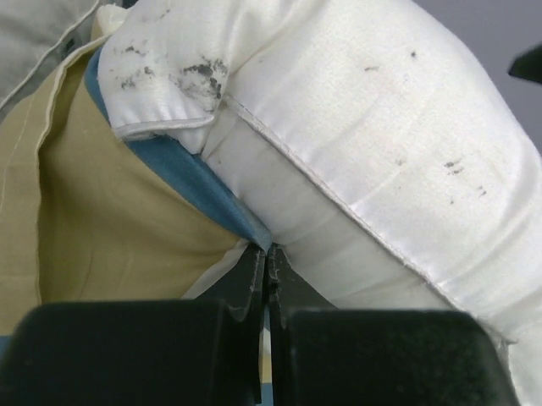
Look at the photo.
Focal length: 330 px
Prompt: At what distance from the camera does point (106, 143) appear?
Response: 0.130 m

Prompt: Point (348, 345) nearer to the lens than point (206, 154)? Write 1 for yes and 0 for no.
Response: 1

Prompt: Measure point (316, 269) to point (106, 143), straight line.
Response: 0.099 m

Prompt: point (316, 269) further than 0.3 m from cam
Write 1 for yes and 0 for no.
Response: 0

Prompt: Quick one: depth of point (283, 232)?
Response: 0.130 m

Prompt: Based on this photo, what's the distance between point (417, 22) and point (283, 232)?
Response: 0.087 m

